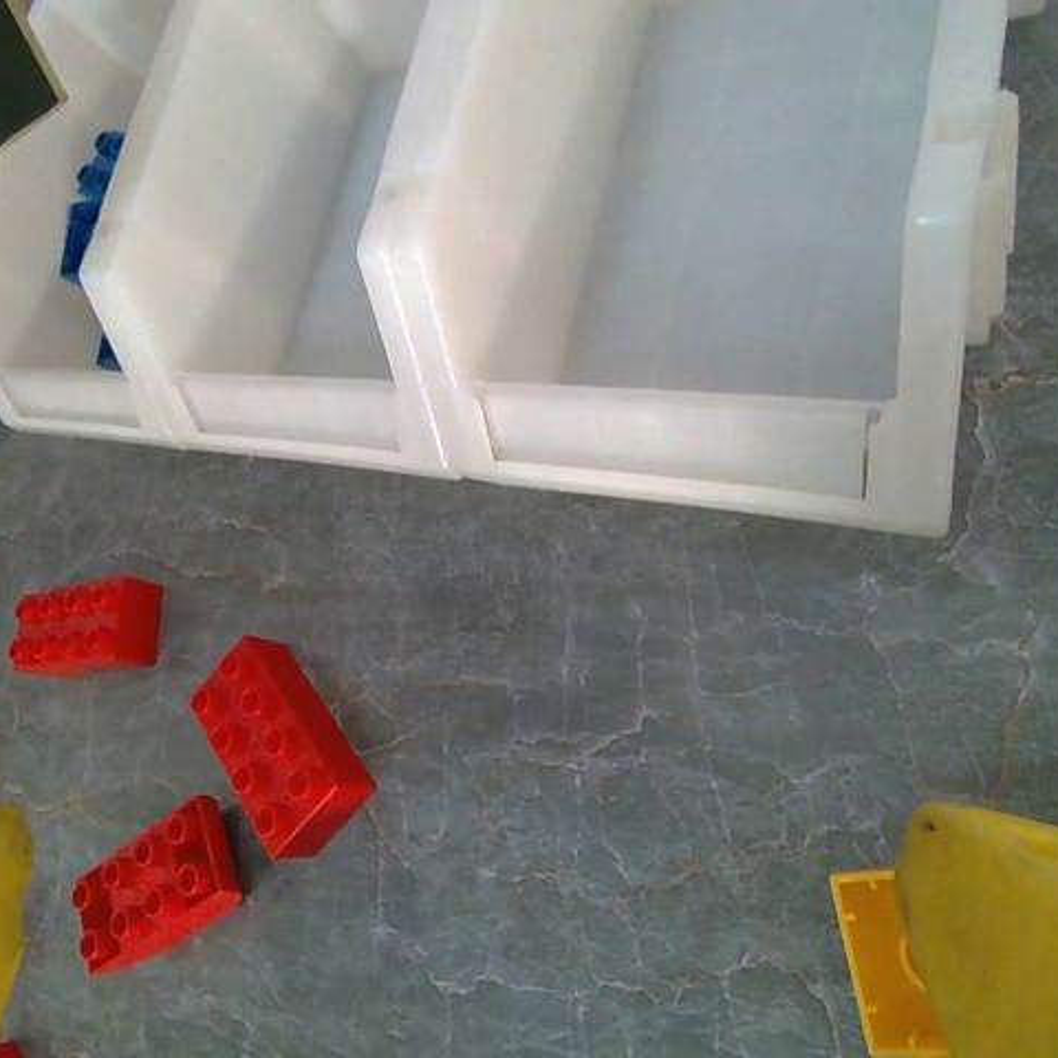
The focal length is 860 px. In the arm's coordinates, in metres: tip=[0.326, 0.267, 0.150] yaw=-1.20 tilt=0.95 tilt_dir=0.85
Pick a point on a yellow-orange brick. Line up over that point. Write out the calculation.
Yellow-orange brick: pixel (871, 970)
Where the gripper would land: (776, 842)
Error right in the image ≈ 0.021 m
Error up in the image ≈ -0.023 m
Image right, in the arm's axes = (cos(yaw), sin(yaw)) = (cos(-1.20), sin(-1.20)) = (0.362, -0.932)
Image up, in the arm's axes = (-sin(yaw), cos(yaw)) = (0.932, 0.362)
Move = error right × image right + error up × image up = 0.021 × (0.362, -0.932) + (-0.023) × (0.932, 0.362) = (-0.014, -0.028) m
Goal = tip + move = (0.326, 0.267) + (-0.014, -0.028) = (0.312, 0.239) m
Distance to move = √((-0.014)² + (-0.028)²) = 0.031 m
Lined up before moving (within 0.02 m)? 0.031 ≥ 0.02, so no
